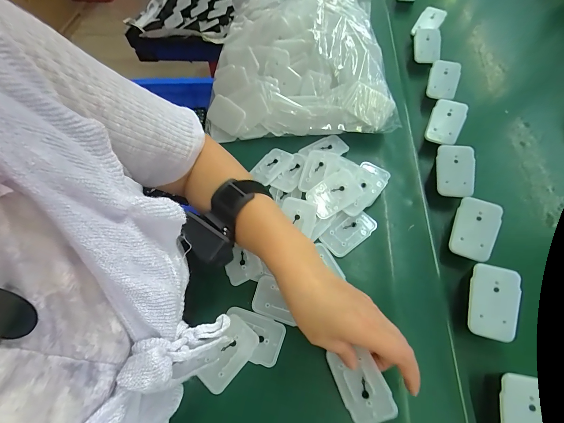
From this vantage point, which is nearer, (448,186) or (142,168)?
(142,168)

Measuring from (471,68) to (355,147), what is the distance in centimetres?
29.0

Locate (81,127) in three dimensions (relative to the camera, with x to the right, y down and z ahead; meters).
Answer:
(-0.123, -0.052, 0.169)

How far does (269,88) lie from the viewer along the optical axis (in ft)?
1.32

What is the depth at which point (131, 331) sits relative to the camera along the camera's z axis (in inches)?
6.50

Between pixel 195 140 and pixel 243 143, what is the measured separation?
0.504ft

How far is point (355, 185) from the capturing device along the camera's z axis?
1.166 feet

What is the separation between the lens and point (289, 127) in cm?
41.2

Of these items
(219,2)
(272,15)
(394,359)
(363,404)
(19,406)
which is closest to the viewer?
(19,406)

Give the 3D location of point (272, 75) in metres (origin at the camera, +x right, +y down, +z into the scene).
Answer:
(-0.014, -0.205, 0.416)

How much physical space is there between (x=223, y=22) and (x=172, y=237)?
90.3 centimetres

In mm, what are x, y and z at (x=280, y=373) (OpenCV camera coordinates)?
(-2, 167, 284)

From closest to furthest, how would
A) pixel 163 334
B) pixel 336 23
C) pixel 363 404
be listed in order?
pixel 163 334 < pixel 363 404 < pixel 336 23

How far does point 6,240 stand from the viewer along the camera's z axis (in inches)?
4.96

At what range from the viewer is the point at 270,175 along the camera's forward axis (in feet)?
1.29

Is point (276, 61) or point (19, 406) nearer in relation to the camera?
point (19, 406)

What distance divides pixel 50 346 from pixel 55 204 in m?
0.07

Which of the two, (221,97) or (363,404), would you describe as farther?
(221,97)

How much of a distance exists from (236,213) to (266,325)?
130mm

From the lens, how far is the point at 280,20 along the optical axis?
409 mm

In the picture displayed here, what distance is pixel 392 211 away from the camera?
351mm

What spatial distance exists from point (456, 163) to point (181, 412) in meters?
0.42

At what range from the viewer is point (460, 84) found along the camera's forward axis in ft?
1.52
